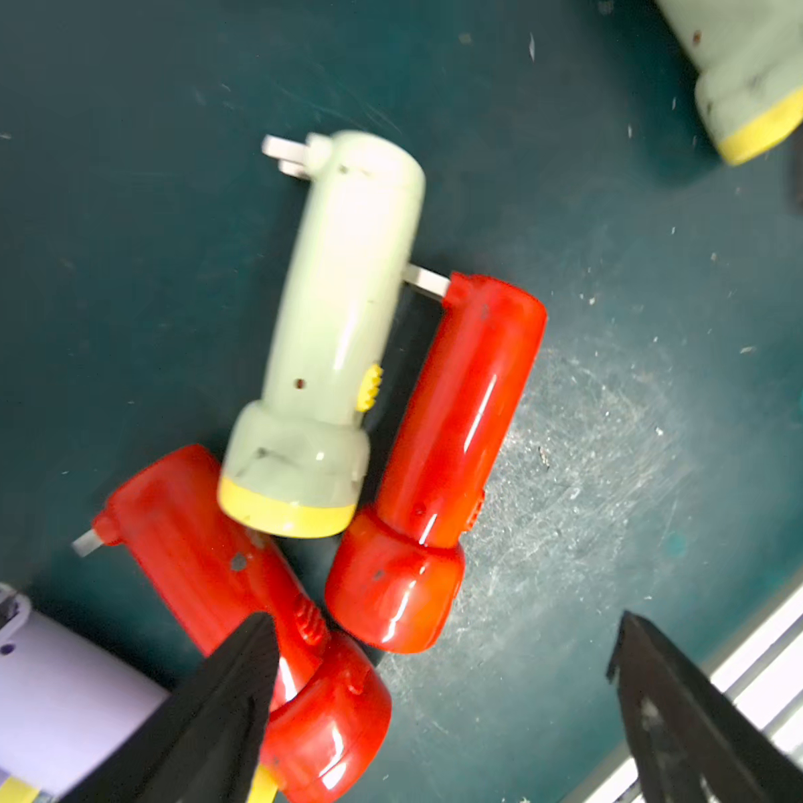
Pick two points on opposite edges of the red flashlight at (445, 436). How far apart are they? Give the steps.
Physical span ~ 11.7 cm
Endpoints: (372, 644), (500, 282)
Span in the image = sqrt((500 - 372)**2 + (644 - 282)**2) = 384 px
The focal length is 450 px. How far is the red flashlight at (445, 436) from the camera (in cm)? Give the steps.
Depth = focal length * physical span / span in the image = 450 * 11.7 / 384 = 13.7 cm
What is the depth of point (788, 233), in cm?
19.2
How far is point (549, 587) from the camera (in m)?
0.20
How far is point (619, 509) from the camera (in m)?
0.20
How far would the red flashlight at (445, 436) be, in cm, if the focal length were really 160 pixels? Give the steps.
Depth = focal length * physical span / span in the image = 160 * 11.7 / 384 = 4.9 cm
